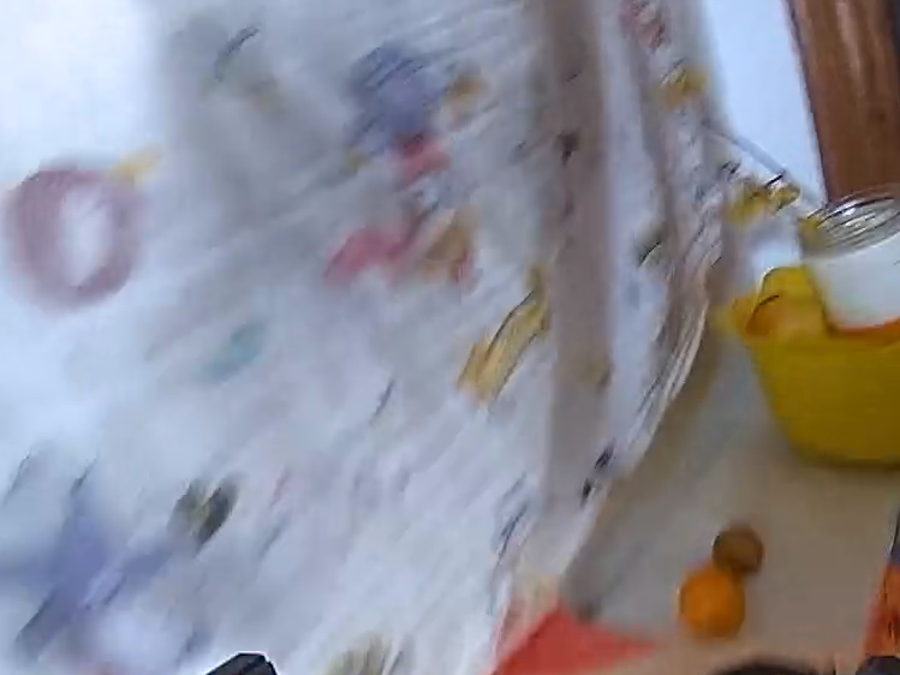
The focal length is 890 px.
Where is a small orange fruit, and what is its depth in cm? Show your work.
Location: (708, 597)
Edges: (711, 563), (711, 637)
Span in pixels = 637 - 563 = 74 px
Actual span ~ 3.5 cm
Depth = focal length * actual span / span in pixels = 890 * 3.5 / 74 = 42.1 cm
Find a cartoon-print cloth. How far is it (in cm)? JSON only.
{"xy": [160, 207], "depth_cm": 19.9}
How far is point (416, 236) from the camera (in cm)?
27.8
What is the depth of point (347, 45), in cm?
24.9
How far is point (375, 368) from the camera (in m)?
0.26
